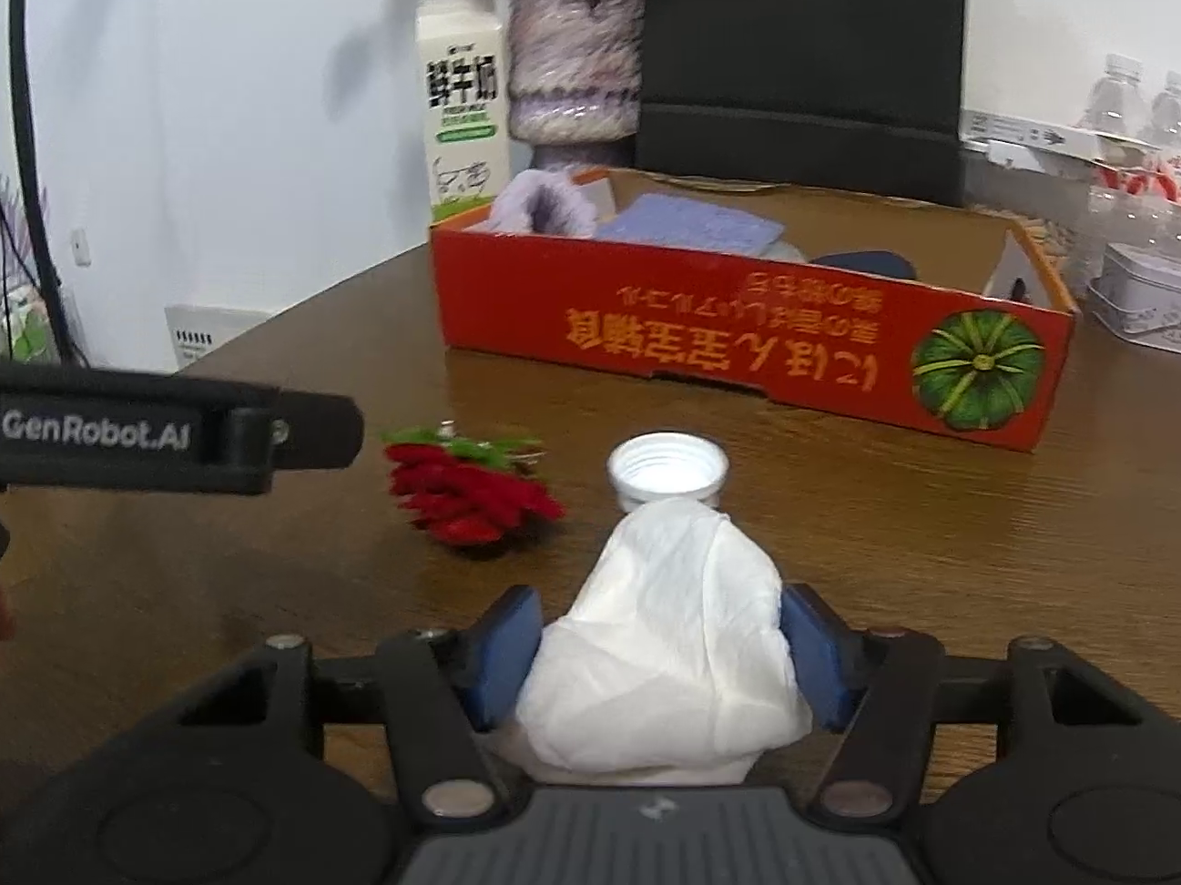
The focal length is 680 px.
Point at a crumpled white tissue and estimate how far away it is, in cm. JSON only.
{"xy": [674, 640], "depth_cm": 11.8}
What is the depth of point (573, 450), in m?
0.285
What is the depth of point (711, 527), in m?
0.142
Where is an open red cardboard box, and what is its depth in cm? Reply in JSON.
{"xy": [751, 340], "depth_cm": 30.6}
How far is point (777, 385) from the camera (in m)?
0.314
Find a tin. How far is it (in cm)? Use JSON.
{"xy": [1161, 312], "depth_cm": 40.1}
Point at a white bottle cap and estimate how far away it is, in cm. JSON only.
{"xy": [666, 467], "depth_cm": 24.3}
